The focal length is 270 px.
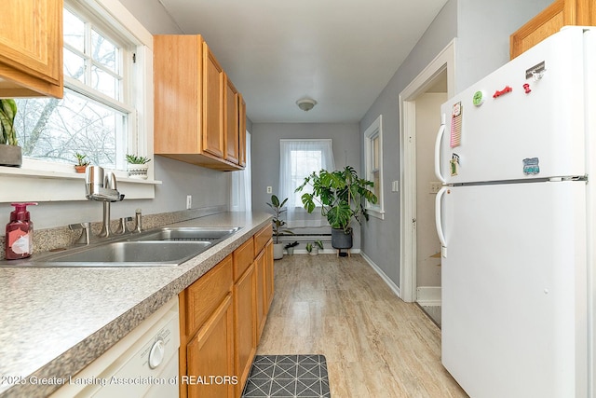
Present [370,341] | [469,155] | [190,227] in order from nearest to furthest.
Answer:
[469,155], [190,227], [370,341]

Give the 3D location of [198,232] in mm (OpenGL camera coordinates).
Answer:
(-611, -207, -1653)

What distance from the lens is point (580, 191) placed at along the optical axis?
0.87 metres

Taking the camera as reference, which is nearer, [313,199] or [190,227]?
[190,227]

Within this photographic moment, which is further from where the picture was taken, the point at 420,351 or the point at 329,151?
the point at 329,151

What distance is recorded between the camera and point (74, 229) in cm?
114

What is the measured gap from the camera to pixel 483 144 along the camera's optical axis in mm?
1204

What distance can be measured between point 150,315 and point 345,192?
4015 mm

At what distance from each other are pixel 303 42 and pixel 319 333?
2.43 meters

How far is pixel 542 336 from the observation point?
94cm

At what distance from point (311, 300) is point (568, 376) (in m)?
2.05

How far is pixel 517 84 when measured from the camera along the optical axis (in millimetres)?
1021

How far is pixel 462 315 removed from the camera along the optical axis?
1386mm

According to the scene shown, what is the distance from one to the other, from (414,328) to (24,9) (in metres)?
2.66

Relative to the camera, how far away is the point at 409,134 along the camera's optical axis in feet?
8.79

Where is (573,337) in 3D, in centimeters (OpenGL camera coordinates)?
(89, -45, -87)

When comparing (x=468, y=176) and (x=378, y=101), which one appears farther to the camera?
(x=378, y=101)

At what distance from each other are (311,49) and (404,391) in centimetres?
268

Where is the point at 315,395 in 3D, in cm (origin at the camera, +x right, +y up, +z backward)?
(9, -106, -145)

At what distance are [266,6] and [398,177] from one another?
2.00 metres

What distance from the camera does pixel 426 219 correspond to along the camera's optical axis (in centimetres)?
277

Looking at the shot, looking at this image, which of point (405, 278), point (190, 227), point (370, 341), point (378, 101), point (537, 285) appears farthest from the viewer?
point (378, 101)

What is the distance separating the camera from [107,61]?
151cm
